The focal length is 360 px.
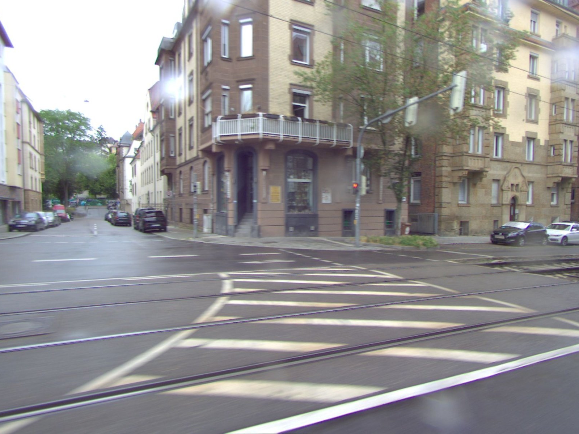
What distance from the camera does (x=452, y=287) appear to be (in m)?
7.50

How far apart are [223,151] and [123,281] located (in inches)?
502

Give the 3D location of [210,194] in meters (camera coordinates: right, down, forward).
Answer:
(-4.86, -1.34, 21.69)

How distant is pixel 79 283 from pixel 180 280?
6.27 ft

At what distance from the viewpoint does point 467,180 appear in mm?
26664

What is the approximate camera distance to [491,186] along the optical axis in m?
28.4

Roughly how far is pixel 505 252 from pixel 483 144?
1423 cm

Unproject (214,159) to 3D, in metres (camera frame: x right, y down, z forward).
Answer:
(-4.55, -3.31, 21.20)

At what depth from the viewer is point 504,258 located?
13163mm

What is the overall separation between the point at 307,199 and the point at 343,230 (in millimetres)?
2840

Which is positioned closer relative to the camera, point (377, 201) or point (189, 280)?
point (189, 280)

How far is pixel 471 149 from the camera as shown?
2525 cm

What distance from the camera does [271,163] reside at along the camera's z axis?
18.8 metres

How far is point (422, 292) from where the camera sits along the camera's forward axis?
6866mm

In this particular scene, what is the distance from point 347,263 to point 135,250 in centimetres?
716

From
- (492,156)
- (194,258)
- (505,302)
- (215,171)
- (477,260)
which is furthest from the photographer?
(492,156)

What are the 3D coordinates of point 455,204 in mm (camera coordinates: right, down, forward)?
(11809, -821, 26074)

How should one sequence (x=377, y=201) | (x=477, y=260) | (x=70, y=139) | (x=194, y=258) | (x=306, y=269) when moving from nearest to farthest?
(x=306, y=269) < (x=194, y=258) < (x=477, y=260) < (x=377, y=201) < (x=70, y=139)

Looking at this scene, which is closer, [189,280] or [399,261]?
[189,280]

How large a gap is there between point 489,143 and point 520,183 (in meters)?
4.97

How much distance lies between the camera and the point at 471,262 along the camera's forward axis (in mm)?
11422

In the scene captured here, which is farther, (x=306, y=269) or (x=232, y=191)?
(x=232, y=191)

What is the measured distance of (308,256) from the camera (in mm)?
12100
